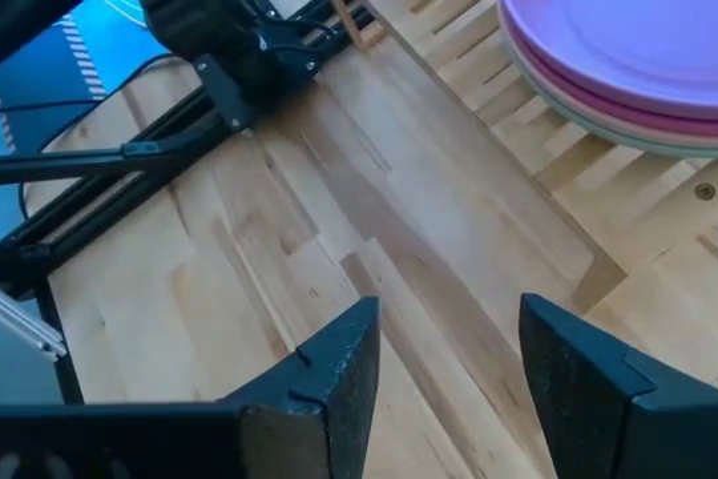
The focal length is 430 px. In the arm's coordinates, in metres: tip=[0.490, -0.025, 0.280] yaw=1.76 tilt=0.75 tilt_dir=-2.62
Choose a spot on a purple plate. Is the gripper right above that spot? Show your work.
Purple plate: at (690, 59)
Where the gripper would land: (517, 369)
Offset right in the picture ≈ 0.094 m
Offset up in the picture ≈ 0.116 m
Picture right, in the arm's axes = (cos(yaw), sin(yaw)) = (cos(1.76), sin(1.76)) = (-0.188, 0.982)
Picture up, in the arm's axes = (-sin(yaw), cos(yaw)) = (-0.982, -0.188)
Move = offset right * picture right + offset up * picture up = 0.094 * (-0.188, 0.982) + 0.116 * (-0.982, -0.188) = (-0.132, 0.071) m
Goal = tip + move = (0.490, -0.025) + (-0.132, 0.071) = (0.358, 0.046) m
Length of the move = sqrt((-0.132)^2 + 0.071^2) = 0.150 m
Lined up (within 0.02 m)? 0.150 >= 0.02, so no
